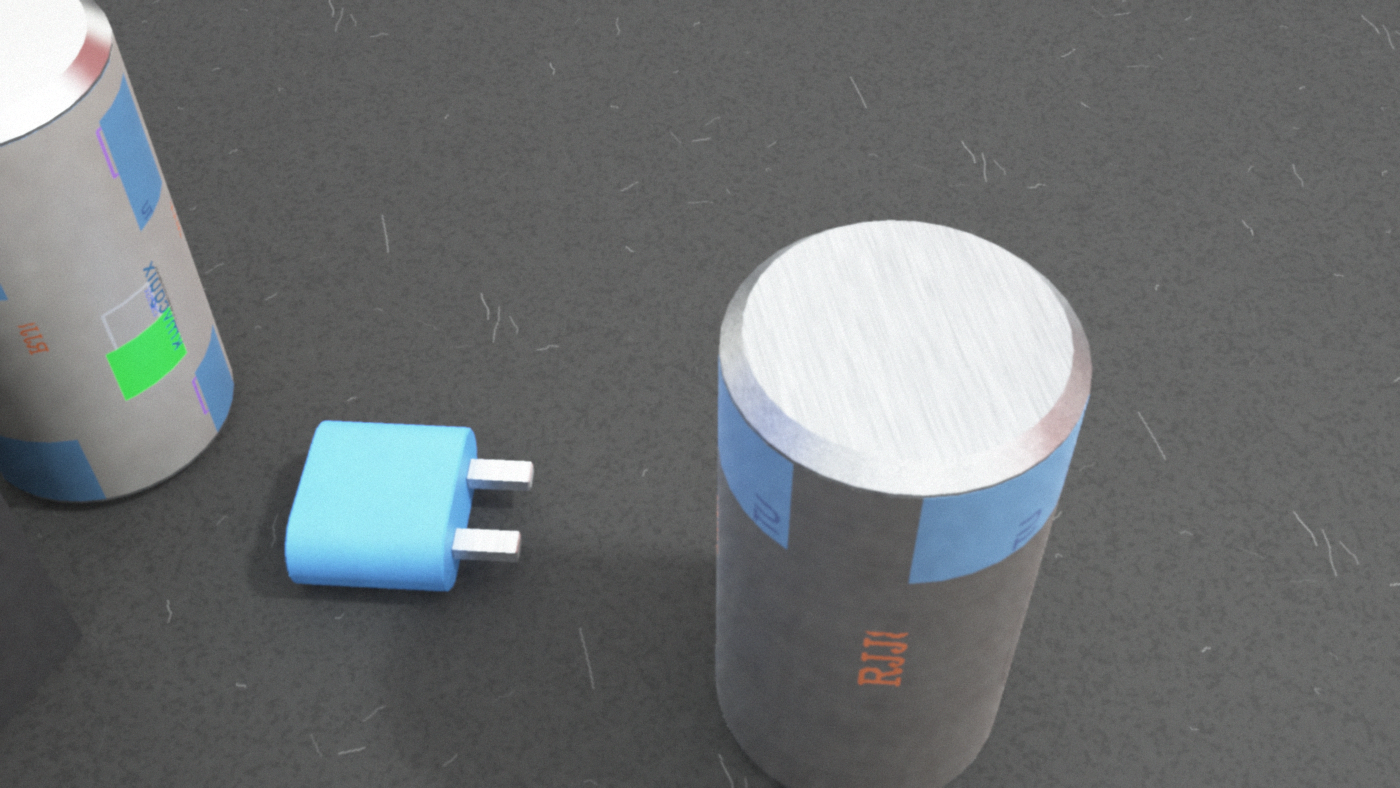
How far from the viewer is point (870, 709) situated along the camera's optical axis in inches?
11.82

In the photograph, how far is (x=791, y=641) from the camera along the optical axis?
292 mm

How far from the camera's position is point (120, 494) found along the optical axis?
1.277ft

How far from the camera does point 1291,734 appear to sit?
1.145 feet

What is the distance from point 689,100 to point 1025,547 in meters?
0.27

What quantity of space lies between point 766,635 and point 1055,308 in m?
0.09

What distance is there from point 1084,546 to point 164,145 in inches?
12.40

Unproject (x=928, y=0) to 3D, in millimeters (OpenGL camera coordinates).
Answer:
(82, 141, -541)

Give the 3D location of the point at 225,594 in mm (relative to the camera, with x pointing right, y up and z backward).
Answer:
(-118, -50, -375)

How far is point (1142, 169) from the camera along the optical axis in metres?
0.48

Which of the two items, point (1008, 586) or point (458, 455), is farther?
point (458, 455)

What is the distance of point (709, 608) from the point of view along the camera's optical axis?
14.65 inches

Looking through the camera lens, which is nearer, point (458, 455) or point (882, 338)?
point (882, 338)

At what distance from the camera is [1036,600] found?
37.3 centimetres

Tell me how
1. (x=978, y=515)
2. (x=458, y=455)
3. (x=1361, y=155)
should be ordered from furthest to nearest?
(x=1361, y=155) > (x=458, y=455) > (x=978, y=515)

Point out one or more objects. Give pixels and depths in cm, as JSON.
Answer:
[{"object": "can", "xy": [885, 496], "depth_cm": 24.8}]

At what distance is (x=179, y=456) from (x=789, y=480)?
0.666 ft

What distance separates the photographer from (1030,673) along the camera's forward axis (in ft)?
1.18
